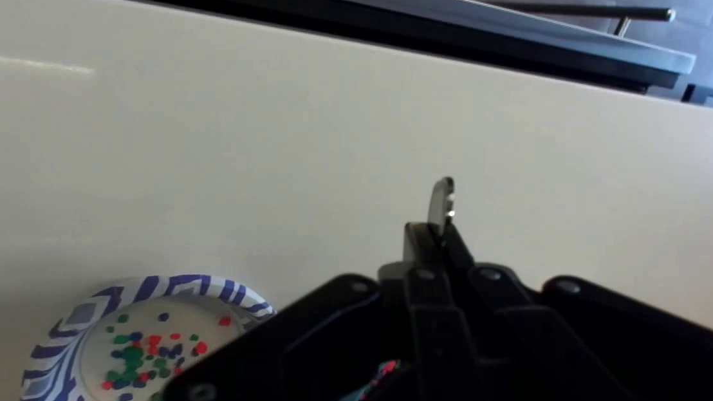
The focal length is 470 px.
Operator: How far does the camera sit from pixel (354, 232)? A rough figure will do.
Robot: Relative to the camera, pixel (354, 232) sits at a depth of 33 cm.
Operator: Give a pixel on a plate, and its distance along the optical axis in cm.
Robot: (53, 363), 24 cm
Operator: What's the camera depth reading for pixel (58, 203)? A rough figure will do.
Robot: The range from the camera to pixel (58, 203) is 25 cm.
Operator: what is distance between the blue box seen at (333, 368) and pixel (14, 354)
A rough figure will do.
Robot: I can't find the blue box in this picture.
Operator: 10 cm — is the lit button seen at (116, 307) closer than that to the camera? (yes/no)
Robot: This image doesn't seem to have a lit button in it.
